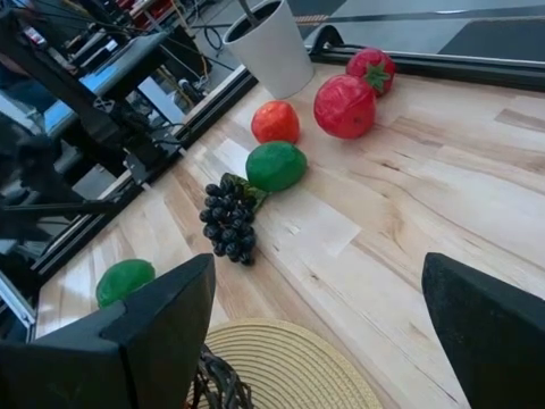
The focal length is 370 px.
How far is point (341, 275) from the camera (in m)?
0.372
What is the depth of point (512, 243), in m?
0.300
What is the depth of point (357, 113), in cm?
46.0
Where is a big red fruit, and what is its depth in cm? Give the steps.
Location: (345, 94)
Opposite edges: (344, 75), (344, 138)
Size in the image = 138 - 75 = 63 px
Physical size ~ 7.8 cm
Depth = focal length * physical size / size in the image = 370 * 7.8 / 63 = 45.8 cm
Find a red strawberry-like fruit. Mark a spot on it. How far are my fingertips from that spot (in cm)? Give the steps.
Where the fingertips would meet: pixel (322, 271), depth ~ 10.9 cm
Red strawberry-like fruit: pixel (370, 66), depth ~ 49.5 cm
Forward = object depth - fingertip depth = 49.5 - 10.9 = 38.6 cm
Right of the fingertips ~ 10.3 cm
Down from the fingertips ~ -20.9 cm
Distance = sqrt(forward**2 + right**2 + down**2) = sqrt(38.6**2 + 10.3**2 + (-20.9)**2) = 45.1 cm
